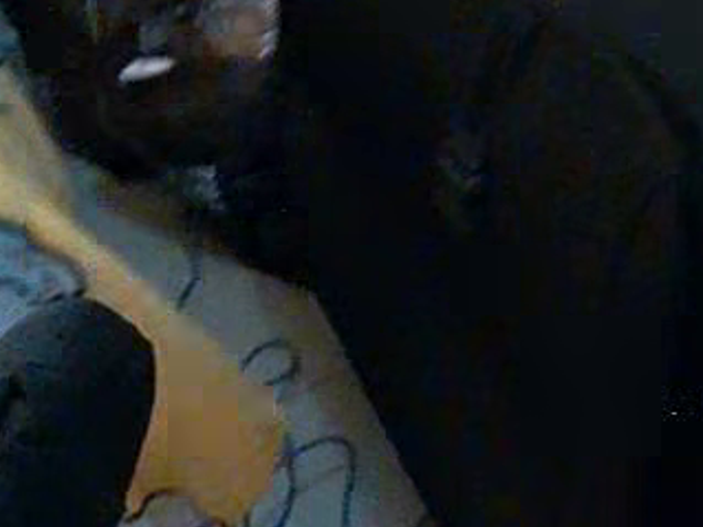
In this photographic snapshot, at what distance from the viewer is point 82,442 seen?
0.08 meters

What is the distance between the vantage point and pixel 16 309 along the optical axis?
0.52 m

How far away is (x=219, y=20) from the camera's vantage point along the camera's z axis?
3.844 feet

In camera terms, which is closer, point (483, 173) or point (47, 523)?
point (47, 523)

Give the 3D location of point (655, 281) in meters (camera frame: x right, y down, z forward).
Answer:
(0.164, 0.010, 0.477)

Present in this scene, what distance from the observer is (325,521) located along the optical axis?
3.002ft

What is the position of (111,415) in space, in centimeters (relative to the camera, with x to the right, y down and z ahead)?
(-2.2, 1.4, 8.4)

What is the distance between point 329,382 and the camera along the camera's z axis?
1.04 meters

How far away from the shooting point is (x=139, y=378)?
9.5 centimetres

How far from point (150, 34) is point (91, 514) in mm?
1237

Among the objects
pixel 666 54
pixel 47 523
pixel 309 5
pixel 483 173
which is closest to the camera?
pixel 47 523

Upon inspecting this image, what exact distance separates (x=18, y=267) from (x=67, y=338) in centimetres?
46.1

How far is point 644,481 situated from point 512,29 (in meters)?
0.29

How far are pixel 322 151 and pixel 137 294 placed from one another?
36.2 cm

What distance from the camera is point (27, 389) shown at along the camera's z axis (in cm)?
7.7

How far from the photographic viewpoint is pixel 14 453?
0.07m

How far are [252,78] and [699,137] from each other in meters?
0.73

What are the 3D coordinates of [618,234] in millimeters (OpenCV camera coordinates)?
(147, -16, 489)

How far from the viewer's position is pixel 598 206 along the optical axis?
497mm

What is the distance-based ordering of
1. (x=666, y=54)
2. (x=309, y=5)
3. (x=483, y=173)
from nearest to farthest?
(x=666, y=54) → (x=483, y=173) → (x=309, y=5)

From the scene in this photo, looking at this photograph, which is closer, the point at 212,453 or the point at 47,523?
the point at 47,523

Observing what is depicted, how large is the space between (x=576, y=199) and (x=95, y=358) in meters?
0.45
